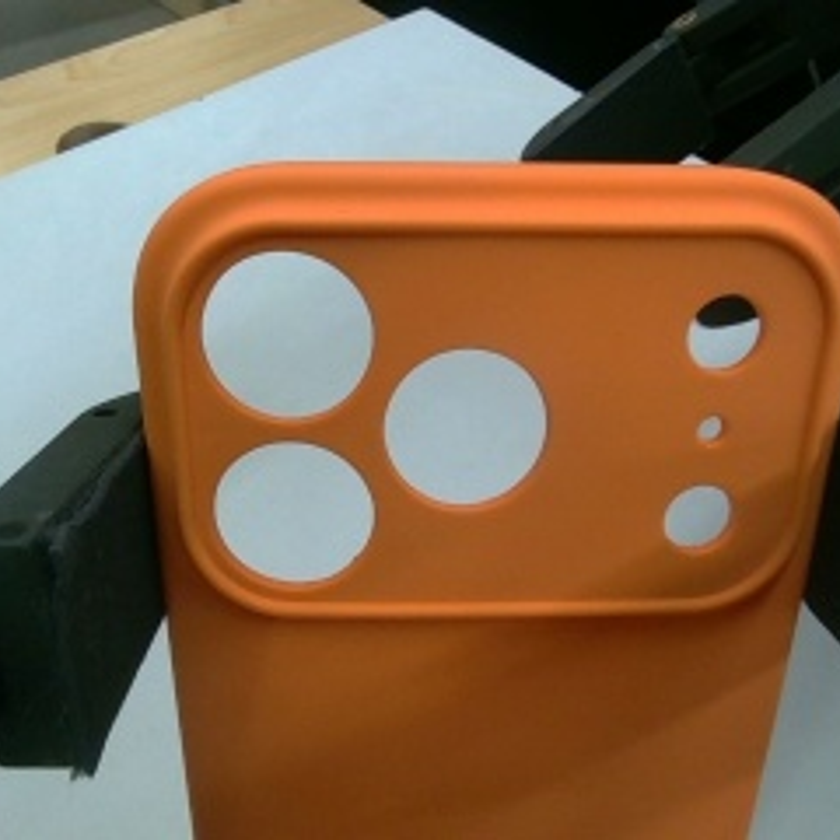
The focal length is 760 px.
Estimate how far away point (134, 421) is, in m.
0.08
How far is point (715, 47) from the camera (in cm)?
16.7
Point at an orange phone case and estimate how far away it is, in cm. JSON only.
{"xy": [509, 684], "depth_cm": 8.2}
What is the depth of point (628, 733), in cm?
8.6
